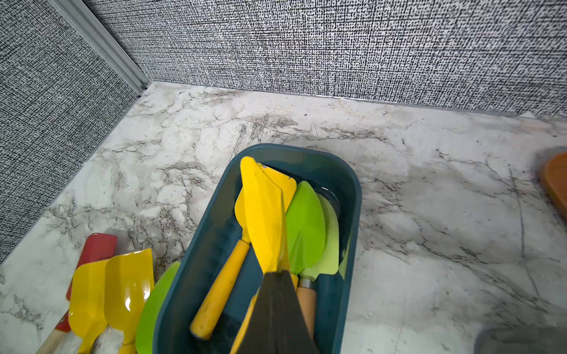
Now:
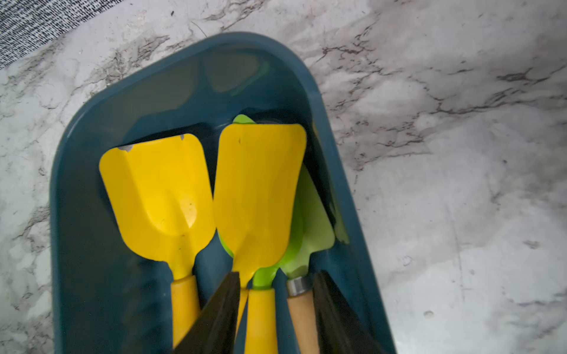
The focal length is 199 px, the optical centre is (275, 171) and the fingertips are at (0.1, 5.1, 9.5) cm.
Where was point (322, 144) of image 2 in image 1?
[353, 223]
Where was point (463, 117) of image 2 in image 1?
[434, 256]
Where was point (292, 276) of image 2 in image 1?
[306, 277]
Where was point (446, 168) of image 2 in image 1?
[414, 277]
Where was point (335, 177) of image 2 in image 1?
[351, 243]
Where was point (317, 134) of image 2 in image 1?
[353, 217]
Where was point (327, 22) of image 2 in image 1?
[383, 167]
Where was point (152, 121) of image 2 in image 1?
[277, 162]
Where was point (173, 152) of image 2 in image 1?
[280, 181]
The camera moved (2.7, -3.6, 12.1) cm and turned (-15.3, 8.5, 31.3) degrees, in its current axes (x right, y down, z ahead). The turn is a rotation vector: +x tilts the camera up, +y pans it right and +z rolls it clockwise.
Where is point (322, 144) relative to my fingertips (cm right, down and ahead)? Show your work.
In image 1: (353, 223)
Lens distortion: small, but non-square pixels can throw off triangulation
Estimated depth ≈ 8.6 cm
Right of the camera = (x - centre x) × depth / focal length = (322 - 275) × 8.6 / 199 = 2.0 cm
Down from the camera = (y - centre y) × depth / focal length = (144 - 171) × 8.6 / 199 = -1.2 cm
From the fingertips = (right, down, depth) - fingertips = (2.0, -1.2, 8.6) - (0.1, 5.1, 9.5) = (1.9, -6.3, -0.9) cm
Would closing now pinch that exact spot? no
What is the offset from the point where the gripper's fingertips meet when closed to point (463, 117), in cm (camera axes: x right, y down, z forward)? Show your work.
In image 1: (434, 256)
Lens distortion: small
Without the rotation = (434, 256) rotated by (15.3, -8.5, -31.3) degrees = (394, 121)
Parallax in x = 394 - 463 = -69 px
Pixels from centre = 394 - 275 = 119 px
Depth = (focal length × move right - pixels from centre × move ahead) / parallax = (199 × 2.7 - 119 × 12.1) / (-69) = (537.3 - 1439.9) / (-69) = -902.6 / (-69) = 13.1 cm
Right of the camera ≈ 12.5 cm
Down from the camera ≈ -3.3 cm
From the fingertips = (right, down, depth) - fingertips = (12.5, -3.3, 13.1) - (0.1, 5.1, 9.5) = (12.4, -8.4, 3.6) cm
Would closing now pinch that exact spot? no
